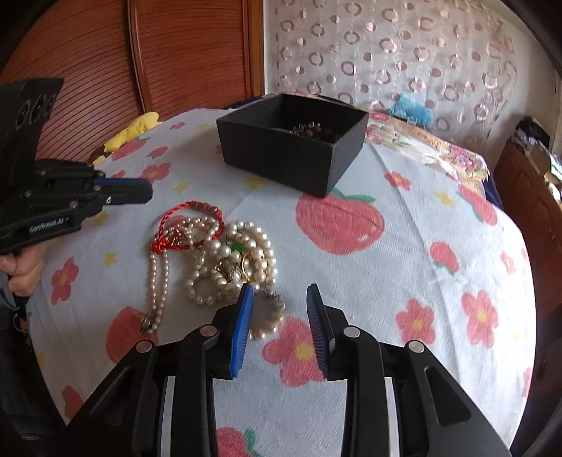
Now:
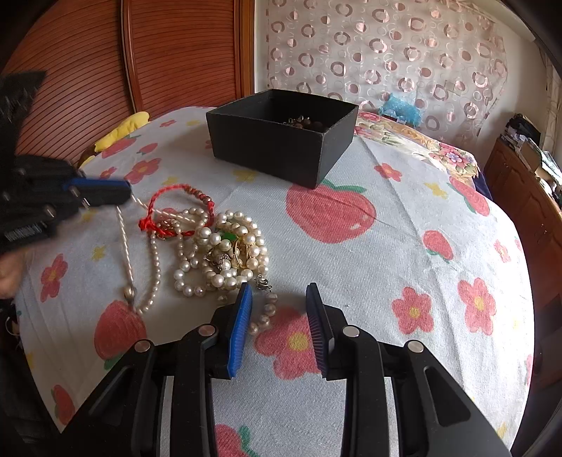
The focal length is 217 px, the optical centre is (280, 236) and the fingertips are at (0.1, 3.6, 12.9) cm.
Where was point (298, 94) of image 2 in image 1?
[308, 99]
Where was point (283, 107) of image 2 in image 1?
[293, 113]
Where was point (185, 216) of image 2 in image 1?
[196, 225]
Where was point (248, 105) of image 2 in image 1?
[258, 111]
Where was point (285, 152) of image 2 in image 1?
[296, 161]
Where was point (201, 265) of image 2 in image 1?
[210, 273]
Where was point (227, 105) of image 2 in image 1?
[237, 110]
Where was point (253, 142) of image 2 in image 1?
[263, 150]
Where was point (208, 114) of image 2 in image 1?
[218, 121]
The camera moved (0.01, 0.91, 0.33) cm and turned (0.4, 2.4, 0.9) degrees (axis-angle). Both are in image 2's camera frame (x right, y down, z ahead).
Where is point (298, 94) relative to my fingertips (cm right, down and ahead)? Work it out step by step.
In image 1: (308, 99)
Lens distortion: too large to triangulate
Depth by eye: about 23.9 cm
Right of the camera: about 2.4 cm
Down from the camera: about -18.8 cm
Offset = (right, down, depth) - fingertips = (2.4, -18.8, 23.9) - (0.1, 3.6, 12.9) = (2.3, -22.4, 11.0) cm
If I closed now, would that point be between the fingertips? no
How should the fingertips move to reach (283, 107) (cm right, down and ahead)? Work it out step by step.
In image 1: (293, 113)
Lens distortion: too large to triangulate
Depth by eye: about 26.1 cm
Right of the camera: about 0.4 cm
Down from the camera: about -17.8 cm
Offset = (right, down, depth) - fingertips = (0.4, -17.8, 26.1) - (0.1, 3.6, 12.9) = (0.3, -21.4, 13.2) cm
If I closed now, would that point be between the fingertips? no
